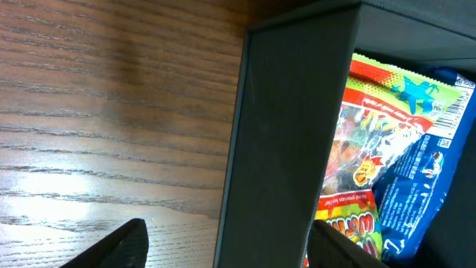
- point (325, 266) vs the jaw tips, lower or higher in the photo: lower
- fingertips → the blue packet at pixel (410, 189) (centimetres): 17.7
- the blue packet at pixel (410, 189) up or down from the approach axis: down
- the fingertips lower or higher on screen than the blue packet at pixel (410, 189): lower
